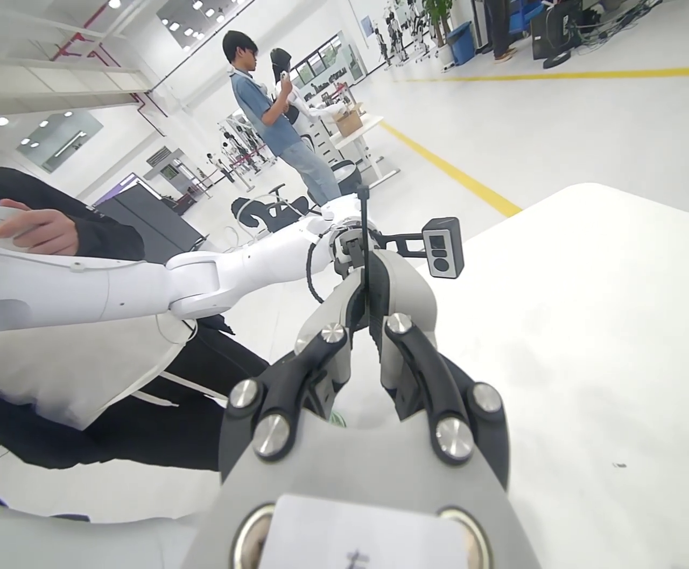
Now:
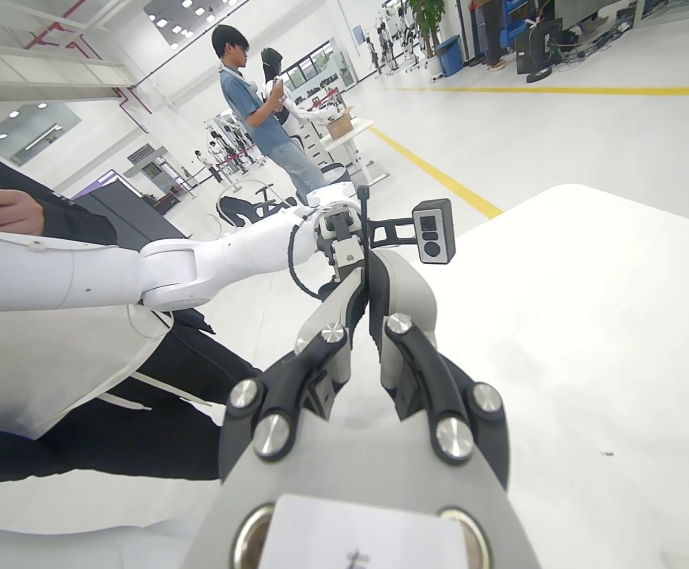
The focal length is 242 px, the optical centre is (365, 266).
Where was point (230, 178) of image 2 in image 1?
[243, 178]
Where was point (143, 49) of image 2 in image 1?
[158, 54]
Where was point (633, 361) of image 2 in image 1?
[646, 369]
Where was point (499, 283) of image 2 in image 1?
[510, 287]
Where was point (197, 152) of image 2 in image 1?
[210, 154]
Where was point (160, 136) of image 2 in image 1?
[176, 138]
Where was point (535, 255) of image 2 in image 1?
[548, 258]
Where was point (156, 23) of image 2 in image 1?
[169, 27]
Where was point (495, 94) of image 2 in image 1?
[510, 81]
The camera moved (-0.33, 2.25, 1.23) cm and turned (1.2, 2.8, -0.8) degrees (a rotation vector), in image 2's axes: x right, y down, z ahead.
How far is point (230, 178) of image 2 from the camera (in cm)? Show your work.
Same point in image 1: (243, 178)
Lens distortion: small
Without the rotation = (243, 178) rotated by (-1.2, -2.8, 0.8) degrees = (230, 180)
Disparity in y = 180 − 178 = 2 px, too small to triangulate
Estimated depth ≈ 515.4 cm
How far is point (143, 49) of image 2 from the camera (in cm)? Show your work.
Same point in image 1: (158, 54)
Lens distortion: small
Without the rotation = (158, 54) rotated by (-1.2, -2.8, 0.8) degrees = (144, 51)
Disparity in y = 51 − 49 = 2 px, too small to triangulate
Estimated depth ≈ 502.2 cm
